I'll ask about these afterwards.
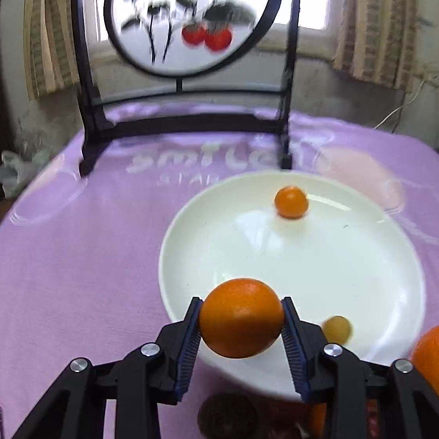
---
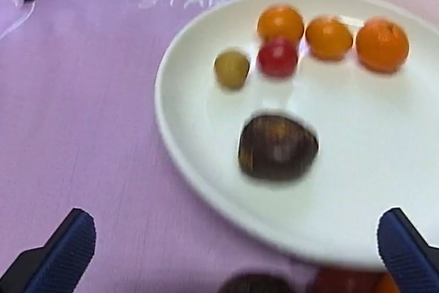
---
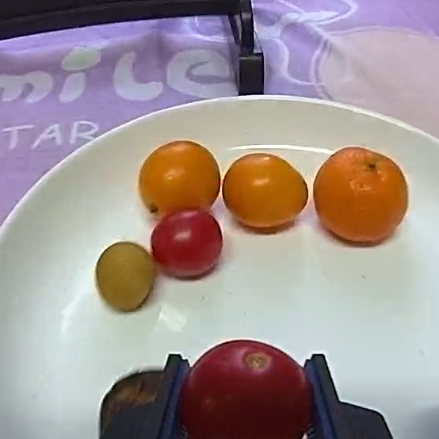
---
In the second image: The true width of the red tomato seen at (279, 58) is 3.0 centimetres.
